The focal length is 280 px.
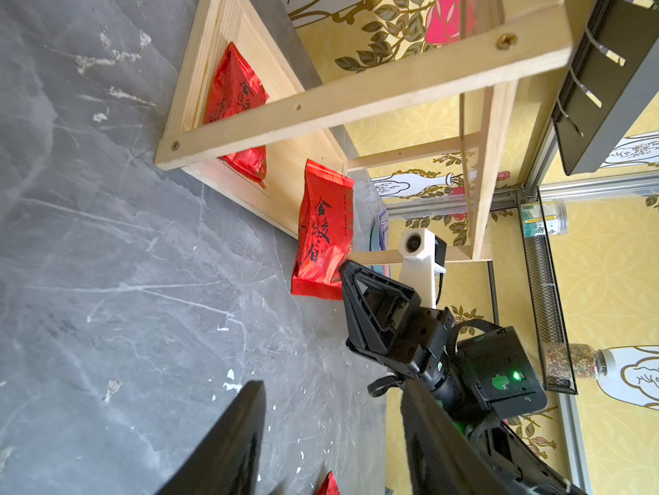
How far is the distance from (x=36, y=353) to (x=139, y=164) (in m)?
0.111

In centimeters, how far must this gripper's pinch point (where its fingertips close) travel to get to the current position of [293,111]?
12.7

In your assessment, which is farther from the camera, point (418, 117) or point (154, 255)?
point (418, 117)

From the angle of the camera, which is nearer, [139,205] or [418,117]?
[139,205]

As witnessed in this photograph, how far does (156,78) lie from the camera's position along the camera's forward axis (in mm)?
195

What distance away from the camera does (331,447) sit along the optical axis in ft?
1.378

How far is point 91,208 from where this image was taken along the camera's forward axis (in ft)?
0.511

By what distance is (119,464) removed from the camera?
164 mm

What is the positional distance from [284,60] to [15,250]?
0.952 feet

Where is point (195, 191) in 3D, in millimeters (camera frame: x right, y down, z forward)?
(-108, -43, 222)

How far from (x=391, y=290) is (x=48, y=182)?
245 millimetres

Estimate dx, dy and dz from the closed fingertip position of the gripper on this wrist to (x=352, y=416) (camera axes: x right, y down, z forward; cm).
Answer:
(4.2, 23.6, 41.0)

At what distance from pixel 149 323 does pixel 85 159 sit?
100 millimetres

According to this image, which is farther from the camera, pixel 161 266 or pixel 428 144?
pixel 428 144

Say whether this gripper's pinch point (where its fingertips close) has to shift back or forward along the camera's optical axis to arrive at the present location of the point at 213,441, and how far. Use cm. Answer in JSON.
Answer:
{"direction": "back", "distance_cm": 2.6}

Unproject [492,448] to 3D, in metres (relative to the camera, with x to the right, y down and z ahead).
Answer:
(0.162, 0.186, 0.278)

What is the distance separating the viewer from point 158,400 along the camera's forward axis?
186 mm

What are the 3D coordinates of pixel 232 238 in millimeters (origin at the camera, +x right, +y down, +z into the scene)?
(-90, -8, 255)

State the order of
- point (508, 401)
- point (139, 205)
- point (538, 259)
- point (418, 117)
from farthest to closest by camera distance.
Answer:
point (538, 259) > point (418, 117) > point (508, 401) > point (139, 205)

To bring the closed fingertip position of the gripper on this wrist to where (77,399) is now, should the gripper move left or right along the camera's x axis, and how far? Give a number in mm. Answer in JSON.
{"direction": "left", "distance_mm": 133}

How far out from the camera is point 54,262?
141mm

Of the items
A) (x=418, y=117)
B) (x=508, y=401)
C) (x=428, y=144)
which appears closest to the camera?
(x=508, y=401)

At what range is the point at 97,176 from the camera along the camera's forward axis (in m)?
0.160

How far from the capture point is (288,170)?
1.031 ft

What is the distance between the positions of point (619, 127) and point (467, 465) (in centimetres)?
49.4

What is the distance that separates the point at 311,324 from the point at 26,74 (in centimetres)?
33.3

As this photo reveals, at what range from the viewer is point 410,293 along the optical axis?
263 mm
